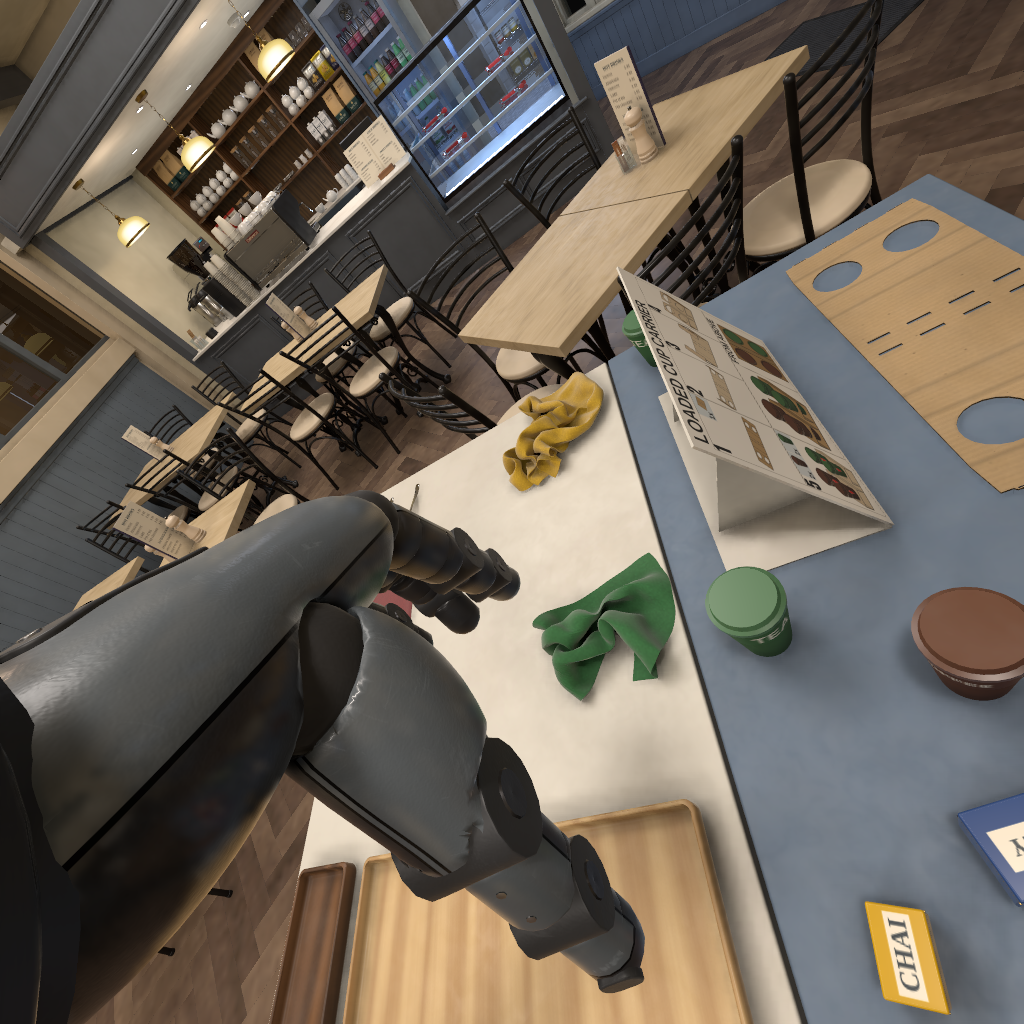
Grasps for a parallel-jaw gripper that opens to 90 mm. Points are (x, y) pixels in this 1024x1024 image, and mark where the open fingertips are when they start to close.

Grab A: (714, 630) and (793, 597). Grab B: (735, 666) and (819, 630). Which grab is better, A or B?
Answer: A

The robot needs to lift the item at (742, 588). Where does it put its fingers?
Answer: [[714, 628], [789, 590]]

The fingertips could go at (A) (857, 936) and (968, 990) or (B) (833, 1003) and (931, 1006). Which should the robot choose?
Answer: A

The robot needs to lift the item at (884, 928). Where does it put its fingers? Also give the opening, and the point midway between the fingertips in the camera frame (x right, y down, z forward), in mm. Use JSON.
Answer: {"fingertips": [[861, 944], [957, 963]], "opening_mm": 61, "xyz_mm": [311, 348, 399]}

